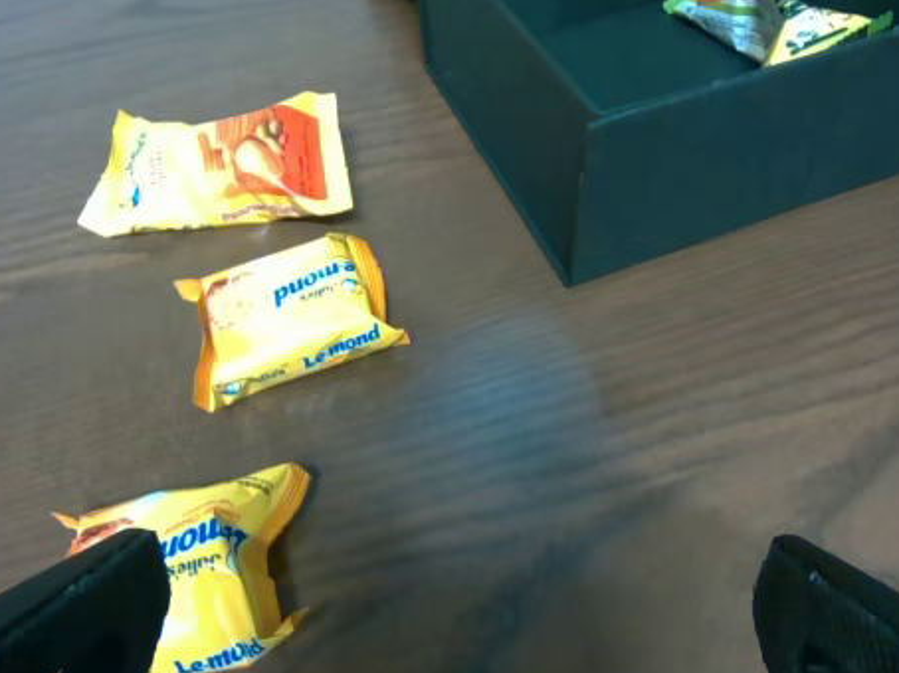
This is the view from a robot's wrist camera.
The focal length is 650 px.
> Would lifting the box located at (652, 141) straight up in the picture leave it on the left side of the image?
No
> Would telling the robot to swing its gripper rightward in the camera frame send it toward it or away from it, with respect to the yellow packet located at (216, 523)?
Away from it
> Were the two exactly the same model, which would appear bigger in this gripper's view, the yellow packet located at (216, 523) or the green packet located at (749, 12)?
The yellow packet
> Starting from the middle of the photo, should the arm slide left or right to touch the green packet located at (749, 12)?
Right
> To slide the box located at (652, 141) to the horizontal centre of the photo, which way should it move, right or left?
Left
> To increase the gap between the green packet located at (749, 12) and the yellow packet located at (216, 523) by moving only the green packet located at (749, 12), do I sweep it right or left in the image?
Right
